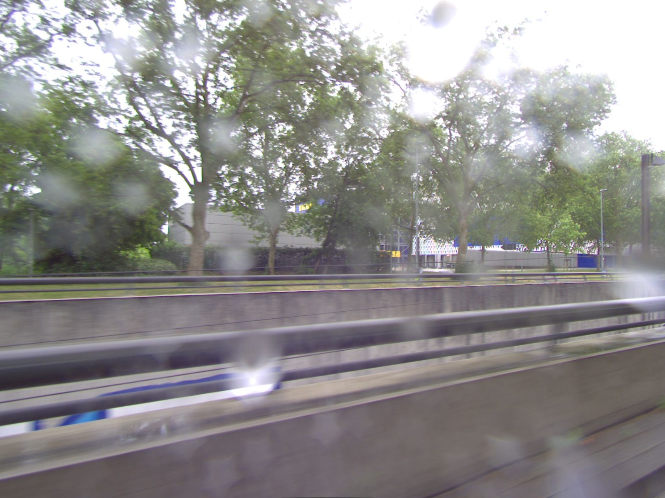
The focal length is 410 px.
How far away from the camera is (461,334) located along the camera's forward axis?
540 inches

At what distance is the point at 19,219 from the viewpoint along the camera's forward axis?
2798 cm

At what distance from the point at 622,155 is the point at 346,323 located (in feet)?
210

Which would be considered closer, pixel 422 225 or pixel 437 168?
pixel 437 168

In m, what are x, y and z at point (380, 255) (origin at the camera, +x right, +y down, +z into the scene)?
(6.01, 0.79, 51.90)

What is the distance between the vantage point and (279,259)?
151 ft

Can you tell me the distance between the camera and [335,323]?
1121 centimetres

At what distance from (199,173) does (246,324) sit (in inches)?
618

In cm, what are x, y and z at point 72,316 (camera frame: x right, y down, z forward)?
(-513, 127, 803)

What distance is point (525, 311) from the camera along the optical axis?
1565cm

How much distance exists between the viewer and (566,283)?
56.2 ft

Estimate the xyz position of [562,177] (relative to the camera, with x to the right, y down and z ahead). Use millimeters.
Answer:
(19996, -5985, 35768)

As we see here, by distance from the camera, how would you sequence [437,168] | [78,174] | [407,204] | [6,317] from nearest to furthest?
[6,317], [78,174], [437,168], [407,204]

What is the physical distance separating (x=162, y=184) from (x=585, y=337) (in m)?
25.0

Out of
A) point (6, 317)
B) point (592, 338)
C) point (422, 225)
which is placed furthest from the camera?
point (422, 225)

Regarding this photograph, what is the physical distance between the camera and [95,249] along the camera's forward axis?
105 ft

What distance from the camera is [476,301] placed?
14.2 metres

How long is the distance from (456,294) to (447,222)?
37.5 meters

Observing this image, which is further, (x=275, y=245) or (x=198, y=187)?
(x=275, y=245)

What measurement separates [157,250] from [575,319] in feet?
144

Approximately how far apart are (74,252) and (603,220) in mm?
66494

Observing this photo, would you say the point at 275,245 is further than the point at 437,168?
Yes

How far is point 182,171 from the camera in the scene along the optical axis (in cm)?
2422
